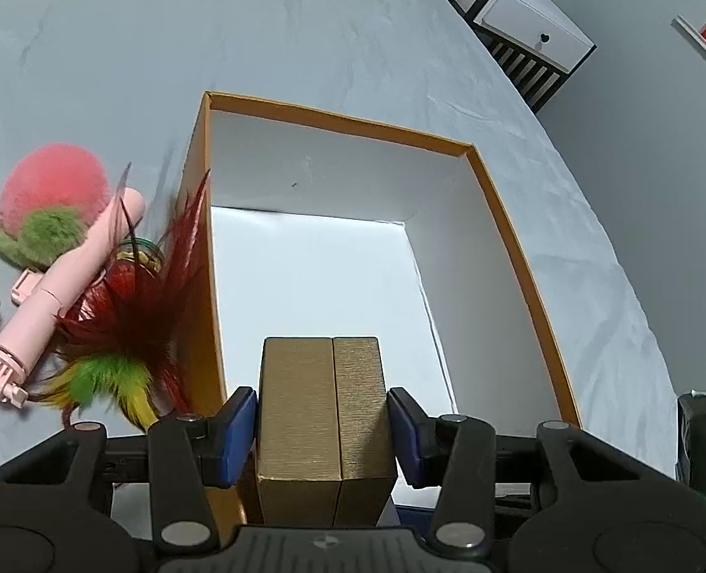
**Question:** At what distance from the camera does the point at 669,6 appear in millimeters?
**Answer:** 1079

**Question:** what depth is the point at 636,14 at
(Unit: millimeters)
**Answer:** 1179

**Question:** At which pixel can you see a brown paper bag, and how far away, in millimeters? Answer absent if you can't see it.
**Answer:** absent

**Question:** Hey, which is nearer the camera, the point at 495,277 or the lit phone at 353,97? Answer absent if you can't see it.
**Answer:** absent

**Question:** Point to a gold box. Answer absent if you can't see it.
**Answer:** 326,426

